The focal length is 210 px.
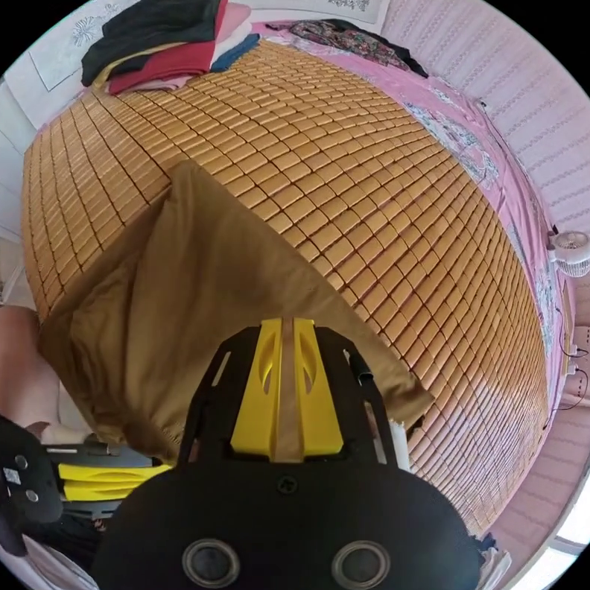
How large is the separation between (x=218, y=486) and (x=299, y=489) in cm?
2.1

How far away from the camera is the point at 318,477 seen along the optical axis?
40 mm

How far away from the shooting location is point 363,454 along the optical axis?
1.95 inches

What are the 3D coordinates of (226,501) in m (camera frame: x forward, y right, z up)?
(0.033, -0.017, -0.050)

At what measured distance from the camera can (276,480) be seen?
39mm

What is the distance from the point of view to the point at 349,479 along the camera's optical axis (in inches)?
1.53

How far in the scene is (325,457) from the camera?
0.167 feet

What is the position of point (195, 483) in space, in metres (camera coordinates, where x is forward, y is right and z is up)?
(0.036, -0.026, -0.048)

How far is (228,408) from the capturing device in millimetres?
64

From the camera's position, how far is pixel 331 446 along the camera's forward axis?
0.053 metres

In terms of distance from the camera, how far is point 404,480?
0.037 m

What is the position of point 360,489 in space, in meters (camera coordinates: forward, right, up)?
(0.036, 0.017, -0.048)

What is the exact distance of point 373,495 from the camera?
0.034m

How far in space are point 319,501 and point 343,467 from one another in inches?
0.45
